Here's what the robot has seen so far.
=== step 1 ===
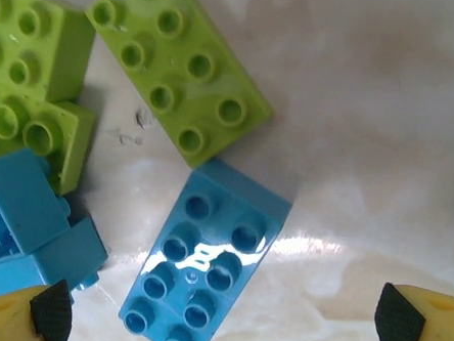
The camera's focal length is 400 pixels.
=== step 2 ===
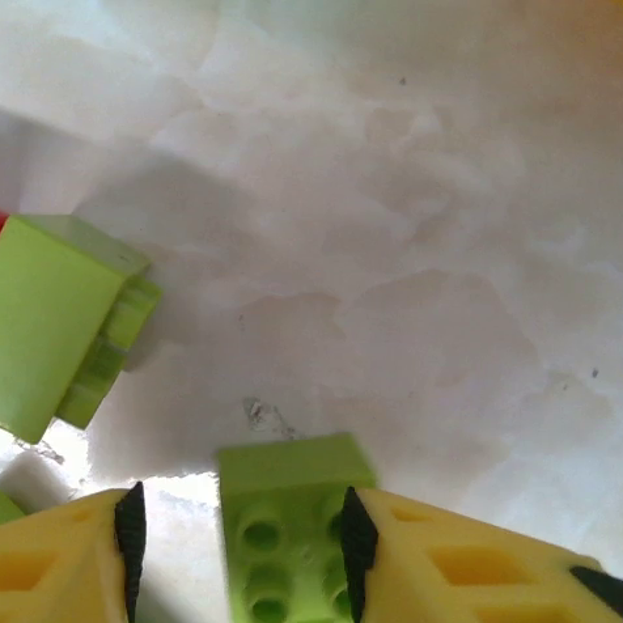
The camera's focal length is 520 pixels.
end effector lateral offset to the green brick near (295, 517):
Right by 10 millimeters.
